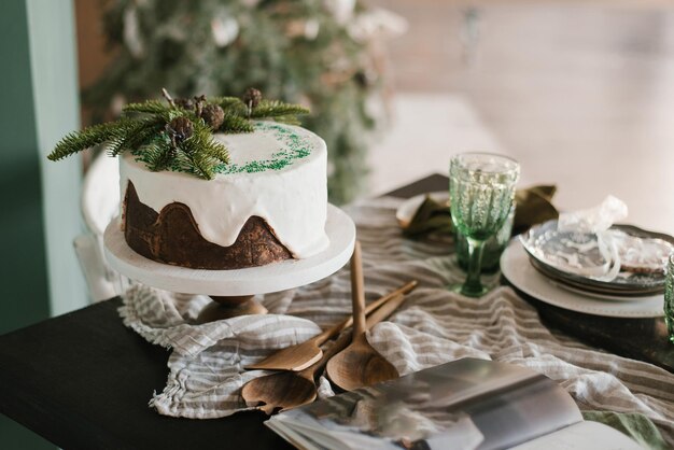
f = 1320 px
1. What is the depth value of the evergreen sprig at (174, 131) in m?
1.42 m
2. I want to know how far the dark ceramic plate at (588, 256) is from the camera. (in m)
1.62 m
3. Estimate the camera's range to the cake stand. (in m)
1.40 m
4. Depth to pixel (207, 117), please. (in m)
1.49 m
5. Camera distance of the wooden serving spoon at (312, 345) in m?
1.45 m
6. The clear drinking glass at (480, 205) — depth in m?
1.58 m
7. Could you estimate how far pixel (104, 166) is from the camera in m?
1.94 m
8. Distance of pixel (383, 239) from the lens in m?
1.80 m
